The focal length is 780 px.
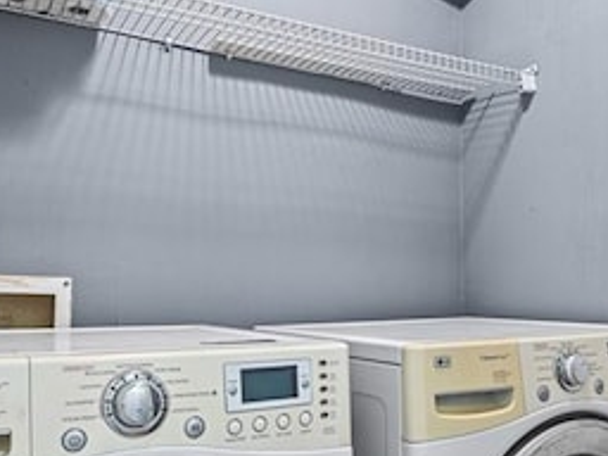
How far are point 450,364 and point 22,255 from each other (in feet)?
3.25

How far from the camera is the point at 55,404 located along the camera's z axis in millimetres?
1022

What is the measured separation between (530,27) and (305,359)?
130 cm

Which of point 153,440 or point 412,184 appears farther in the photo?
point 412,184

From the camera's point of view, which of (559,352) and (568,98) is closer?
(559,352)

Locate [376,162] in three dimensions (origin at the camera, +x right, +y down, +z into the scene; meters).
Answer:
(0.21, -0.18, 2.20)

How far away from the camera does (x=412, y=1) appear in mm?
2304

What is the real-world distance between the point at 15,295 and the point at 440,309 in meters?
1.15

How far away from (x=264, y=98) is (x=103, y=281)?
0.62 metres

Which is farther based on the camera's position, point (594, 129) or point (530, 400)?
point (594, 129)

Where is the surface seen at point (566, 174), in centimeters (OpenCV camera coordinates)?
(66, -13, 193)

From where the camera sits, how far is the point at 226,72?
2007 mm

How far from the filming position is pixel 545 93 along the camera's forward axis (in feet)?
6.62

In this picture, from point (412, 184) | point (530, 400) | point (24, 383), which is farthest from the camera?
point (412, 184)

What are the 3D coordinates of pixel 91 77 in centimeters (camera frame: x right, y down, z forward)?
(-47, -33, 186)

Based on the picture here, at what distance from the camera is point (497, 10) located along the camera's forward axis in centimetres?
223

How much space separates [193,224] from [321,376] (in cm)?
82

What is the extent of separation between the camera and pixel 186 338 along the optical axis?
4.66ft

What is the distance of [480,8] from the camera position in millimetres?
2301

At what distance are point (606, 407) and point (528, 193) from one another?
783 millimetres

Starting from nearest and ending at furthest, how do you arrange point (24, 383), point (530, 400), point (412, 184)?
point (24, 383) → point (530, 400) → point (412, 184)

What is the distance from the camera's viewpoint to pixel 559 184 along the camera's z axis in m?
1.95

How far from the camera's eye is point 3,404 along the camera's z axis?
1.00m
